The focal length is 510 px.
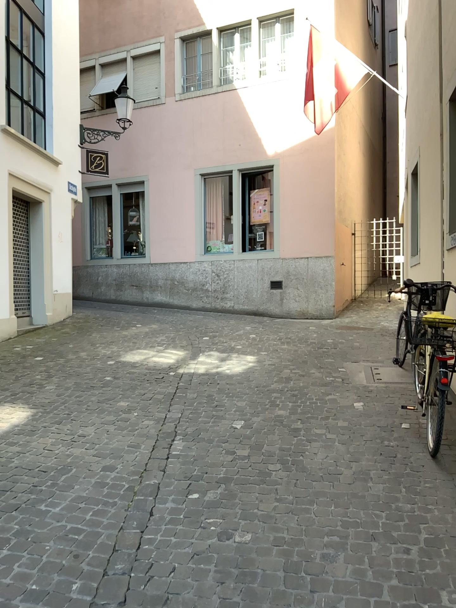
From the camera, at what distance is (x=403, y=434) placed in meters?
3.75

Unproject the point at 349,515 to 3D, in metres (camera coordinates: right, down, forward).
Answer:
(0.63, 1.11, 2.65)

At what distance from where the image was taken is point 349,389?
489 cm

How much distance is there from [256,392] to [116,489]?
7.05ft

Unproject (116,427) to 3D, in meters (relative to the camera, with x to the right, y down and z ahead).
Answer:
(-0.90, 1.00, 4.06)

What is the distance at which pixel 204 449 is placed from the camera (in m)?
3.64

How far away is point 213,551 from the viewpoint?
239cm

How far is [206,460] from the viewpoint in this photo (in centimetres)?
343

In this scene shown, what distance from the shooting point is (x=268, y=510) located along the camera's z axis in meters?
2.73

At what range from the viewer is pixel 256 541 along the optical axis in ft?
8.03

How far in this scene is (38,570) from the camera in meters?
2.29

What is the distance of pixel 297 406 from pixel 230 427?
739 millimetres

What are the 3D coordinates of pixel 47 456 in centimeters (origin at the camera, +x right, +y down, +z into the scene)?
(-124, 105, 348)

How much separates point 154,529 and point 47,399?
250 centimetres

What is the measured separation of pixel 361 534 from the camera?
8.10 ft

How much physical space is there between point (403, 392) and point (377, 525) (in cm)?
241
